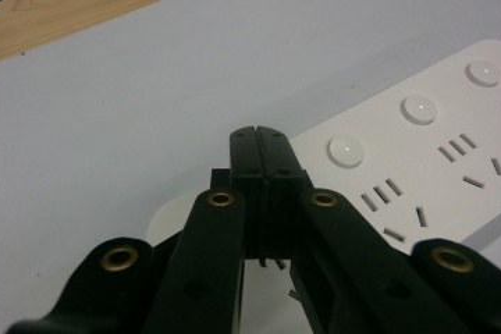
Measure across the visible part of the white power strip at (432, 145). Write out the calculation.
Real span: about 7.2 cm
Endpoints: (400, 82), (476, 229)
Span in pixels = sqrt((476 - 400)^2 + (229 - 82)^2) = 165 px
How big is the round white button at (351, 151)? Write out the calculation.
Real span: about 1.5 cm
Endpoints: (329, 151), (363, 151)
Span in pixels = 363 - 329 = 34 px
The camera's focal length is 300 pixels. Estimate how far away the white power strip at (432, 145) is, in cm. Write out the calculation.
Distance = focal length * real span / span in pixels = 300 * 7.2 / 165 = 13.1 cm
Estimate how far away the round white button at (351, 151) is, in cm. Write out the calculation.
Distance = focal length * real span / span in pixels = 300 * 1.5 / 34 = 13.2 cm
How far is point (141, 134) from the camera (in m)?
0.169
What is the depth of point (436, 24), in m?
0.208
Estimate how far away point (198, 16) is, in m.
0.218
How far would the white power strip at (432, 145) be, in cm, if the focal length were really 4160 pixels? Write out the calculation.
Distance = focal length * real span / span in pixels = 4160 * 7.2 / 165 = 181.5 cm
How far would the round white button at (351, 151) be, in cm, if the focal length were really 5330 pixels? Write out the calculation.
Distance = focal length * real span / span in pixels = 5330 * 1.5 / 34 = 235.1 cm
